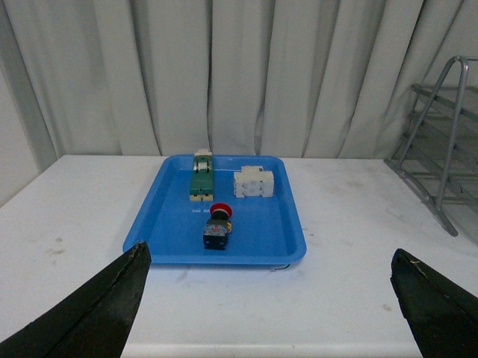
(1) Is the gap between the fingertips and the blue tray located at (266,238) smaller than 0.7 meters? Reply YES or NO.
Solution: YES.
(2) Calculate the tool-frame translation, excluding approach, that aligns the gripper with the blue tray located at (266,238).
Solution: Right: 0.038 meters; down: 0.262 meters.
